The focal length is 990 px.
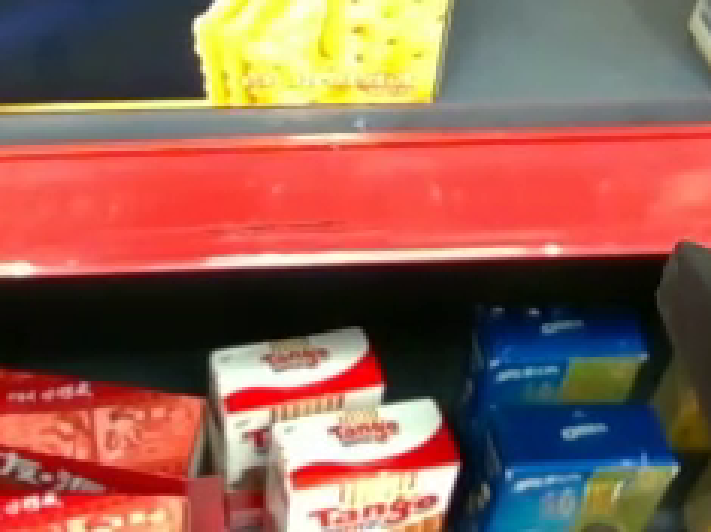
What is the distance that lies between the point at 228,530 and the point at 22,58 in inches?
16.18

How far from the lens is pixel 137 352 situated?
2.271ft

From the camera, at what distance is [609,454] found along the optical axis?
0.538 meters

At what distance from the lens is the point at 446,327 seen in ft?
2.413

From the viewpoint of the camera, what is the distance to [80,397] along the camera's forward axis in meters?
0.569

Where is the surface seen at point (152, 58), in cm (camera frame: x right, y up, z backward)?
(-6.2, 6.3, -29.8)

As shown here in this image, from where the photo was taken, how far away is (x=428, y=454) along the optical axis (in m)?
0.546

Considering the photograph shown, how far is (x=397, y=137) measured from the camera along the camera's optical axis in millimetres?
330

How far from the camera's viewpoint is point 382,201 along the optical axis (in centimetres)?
33.9

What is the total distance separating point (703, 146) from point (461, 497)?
12.50 inches

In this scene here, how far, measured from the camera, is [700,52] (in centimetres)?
37.1

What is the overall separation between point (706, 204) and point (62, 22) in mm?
226

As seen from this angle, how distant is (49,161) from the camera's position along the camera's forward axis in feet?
0.985

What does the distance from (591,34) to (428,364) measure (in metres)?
0.366

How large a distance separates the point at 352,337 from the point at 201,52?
13.03 inches

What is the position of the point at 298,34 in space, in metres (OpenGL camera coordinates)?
(-0.019, 0.071, -0.304)

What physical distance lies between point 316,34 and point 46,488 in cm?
36.3

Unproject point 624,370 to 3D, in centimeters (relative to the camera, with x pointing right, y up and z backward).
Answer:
(14.6, -5.8, -57.0)
